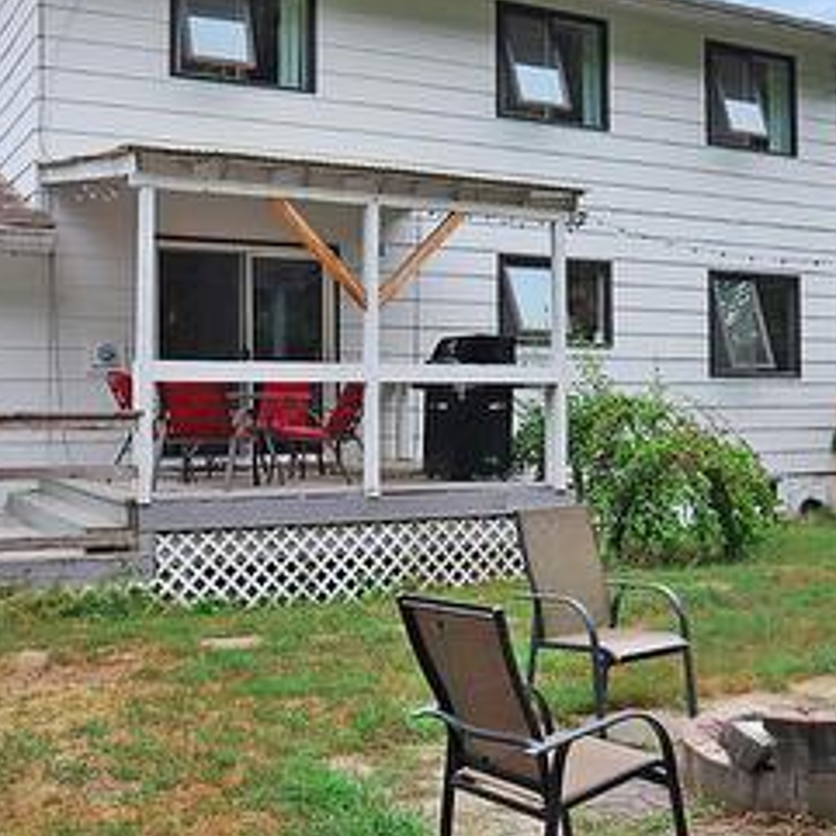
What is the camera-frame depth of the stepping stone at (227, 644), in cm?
800.0
